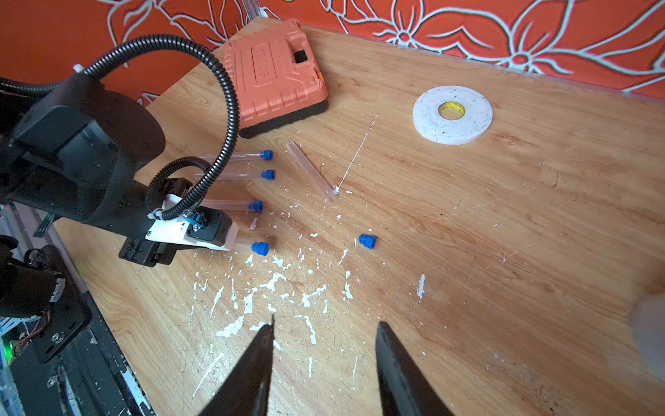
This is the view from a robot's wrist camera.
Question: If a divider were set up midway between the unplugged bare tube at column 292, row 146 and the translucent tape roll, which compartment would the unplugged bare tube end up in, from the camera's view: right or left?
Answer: Left.

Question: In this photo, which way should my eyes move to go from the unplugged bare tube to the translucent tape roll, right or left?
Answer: Right.

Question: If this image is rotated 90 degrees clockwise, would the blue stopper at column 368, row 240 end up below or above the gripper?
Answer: Below.

